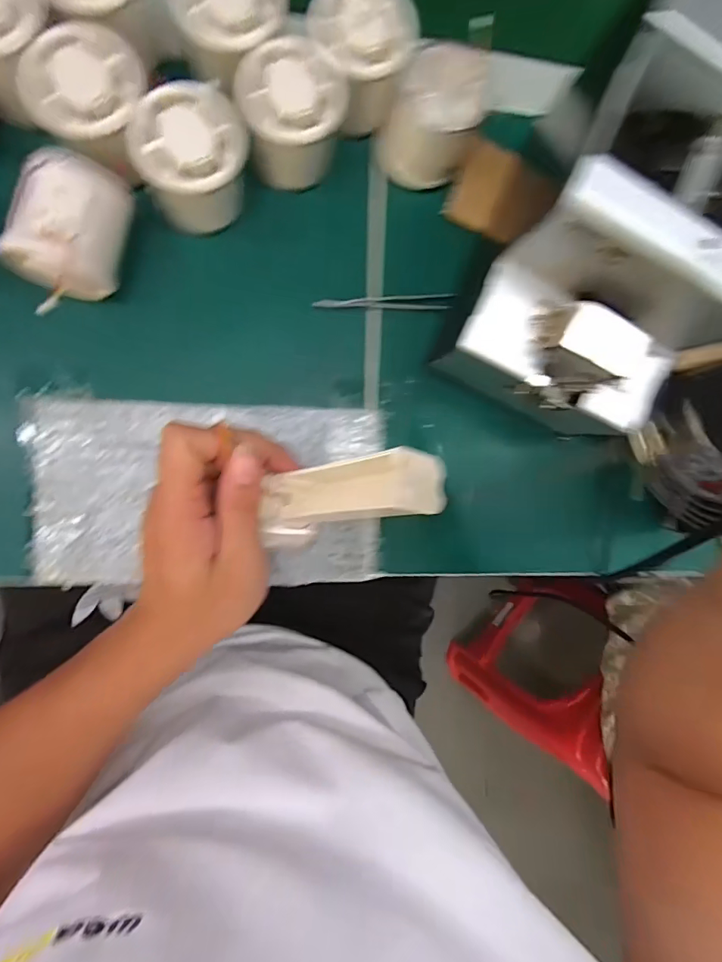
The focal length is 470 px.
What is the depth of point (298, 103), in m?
0.269
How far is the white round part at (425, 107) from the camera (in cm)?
31.2
